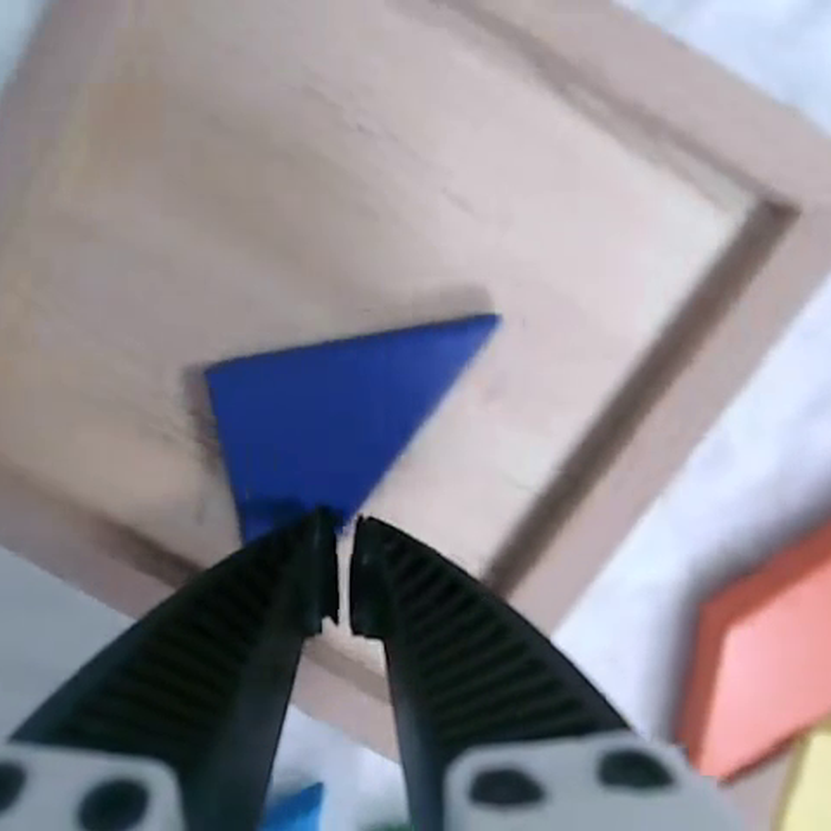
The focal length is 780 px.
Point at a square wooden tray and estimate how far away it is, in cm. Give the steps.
Pixel: (773, 193)
Edges: (2, 102), (669, 477)
Size in pixels = √((669 - 2)² + (477 - 102)²) = 765 px
True size ≈ 12.1 cm
Depth = focal length · true size / size in pixels = 780 · 12.1 / 765 = 12.3 cm
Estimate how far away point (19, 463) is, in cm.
13.5
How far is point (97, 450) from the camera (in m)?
0.13
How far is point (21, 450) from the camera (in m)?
0.13
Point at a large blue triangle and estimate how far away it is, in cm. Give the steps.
Pixel: (331, 418)
Edges: (348, 338), (375, 486)
Size in pixels = √((375 - 348)² + (486 - 338)²) = 150 px
True size ≈ 2.5 cm
Depth = focal length · true size / size in pixels = 780 · 2.5 / 150 = 13.0 cm
